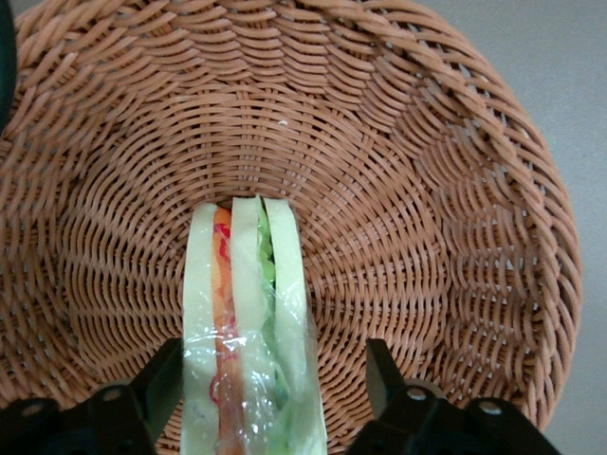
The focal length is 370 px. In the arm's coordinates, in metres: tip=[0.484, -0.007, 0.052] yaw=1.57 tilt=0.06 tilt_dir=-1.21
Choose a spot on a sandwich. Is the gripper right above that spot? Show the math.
Sandwich: pixel (248, 323)
Spot straight below the gripper: (278, 350)
Offset right in the picture ≈ -0.009 m
Offset up in the picture ≈ 0.021 m
Picture right, in the arm's axes = (cos(yaw), sin(yaw)) = (cos(1.57), sin(1.57)) = (0.001, 1.000)
Picture up, in the arm's axes = (-sin(yaw), cos(yaw)) = (-1.000, 0.001)
Move = offset right × picture right + offset up × picture up = -0.009 × (0.001, 1.000) + 0.021 × (-1.000, 0.001) = (-0.021, -0.009) m
Goal = tip + move = (0.484, -0.007) + (-0.021, -0.009) = (0.463, -0.016) m
Length of the move = √((-0.021)² + (-0.009)²) = 0.023 m
Lined up (within 0.02 m)? 0.023 ≥ 0.02, so no
